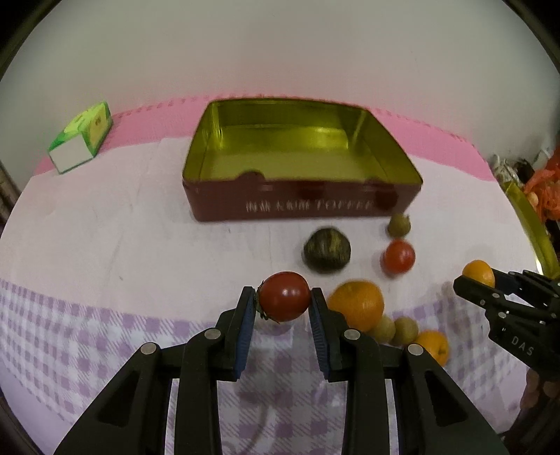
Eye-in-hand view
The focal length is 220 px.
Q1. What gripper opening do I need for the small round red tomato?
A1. Approx. 2.9 cm

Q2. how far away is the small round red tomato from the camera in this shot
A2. Approx. 10.5 cm

